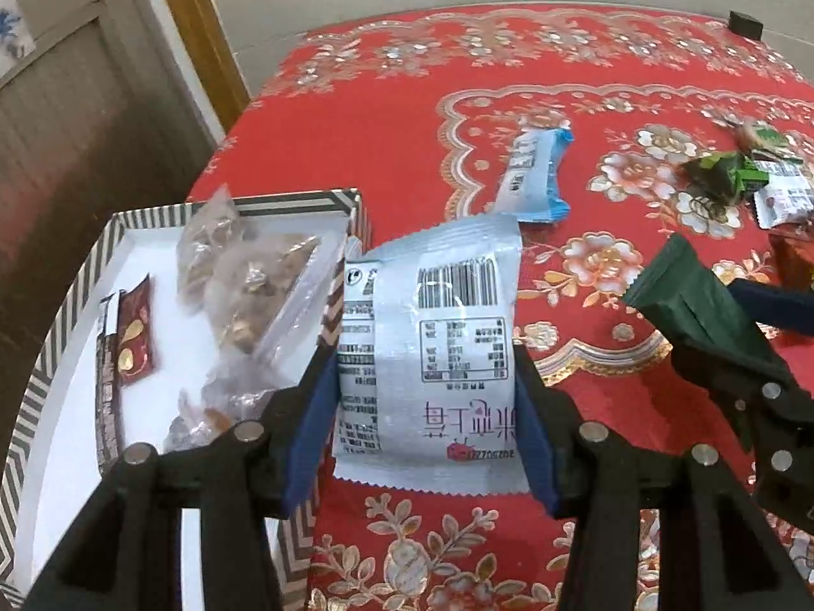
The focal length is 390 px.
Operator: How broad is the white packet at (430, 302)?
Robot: 49 millimeters
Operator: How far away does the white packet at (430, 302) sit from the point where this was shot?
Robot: 109 millimeters
